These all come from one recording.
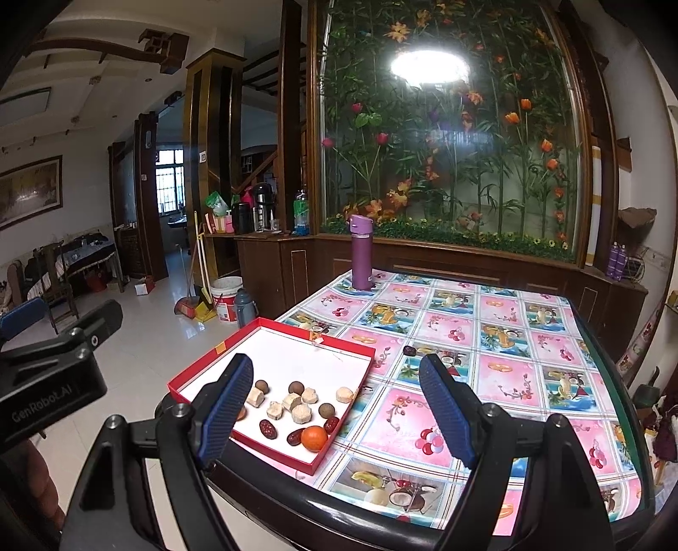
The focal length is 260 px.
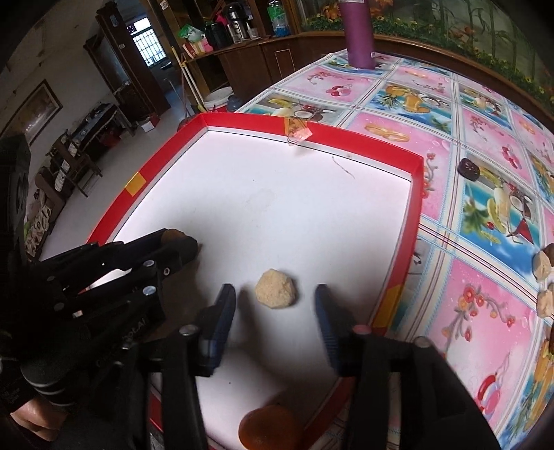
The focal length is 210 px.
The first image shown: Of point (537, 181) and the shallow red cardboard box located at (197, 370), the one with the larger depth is point (537, 181).
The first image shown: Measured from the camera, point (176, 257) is 3.85 metres away.
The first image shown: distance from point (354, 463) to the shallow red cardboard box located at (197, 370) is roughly 0.30 metres
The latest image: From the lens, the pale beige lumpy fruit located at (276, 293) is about 0.12 metres away.
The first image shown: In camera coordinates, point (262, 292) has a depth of 1.91 metres.
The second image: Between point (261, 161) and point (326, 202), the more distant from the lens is point (261, 161).
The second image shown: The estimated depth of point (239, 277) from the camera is 0.14 metres.
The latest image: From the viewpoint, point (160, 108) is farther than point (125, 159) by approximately 0.50 metres.
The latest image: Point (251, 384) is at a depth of 0.11 metres.
